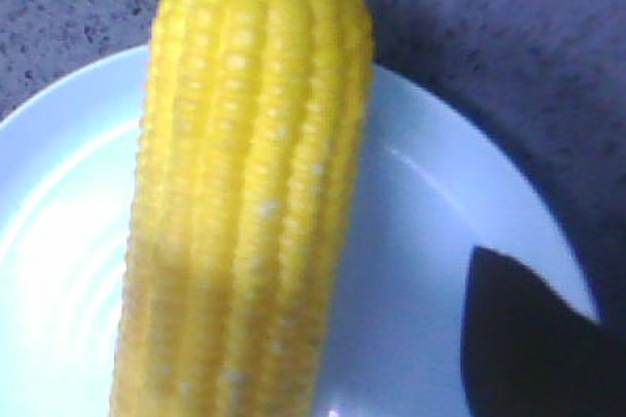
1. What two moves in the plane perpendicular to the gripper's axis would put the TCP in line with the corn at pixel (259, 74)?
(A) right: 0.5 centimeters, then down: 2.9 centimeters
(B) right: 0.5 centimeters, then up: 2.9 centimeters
(B)
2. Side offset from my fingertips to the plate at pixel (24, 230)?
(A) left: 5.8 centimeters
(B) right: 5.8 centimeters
(A)
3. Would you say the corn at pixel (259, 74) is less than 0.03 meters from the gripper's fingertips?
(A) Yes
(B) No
(B)
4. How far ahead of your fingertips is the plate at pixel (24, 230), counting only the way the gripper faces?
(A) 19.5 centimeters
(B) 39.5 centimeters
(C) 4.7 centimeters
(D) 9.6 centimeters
(D)
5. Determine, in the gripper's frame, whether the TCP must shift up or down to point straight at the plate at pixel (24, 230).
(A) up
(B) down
(B)
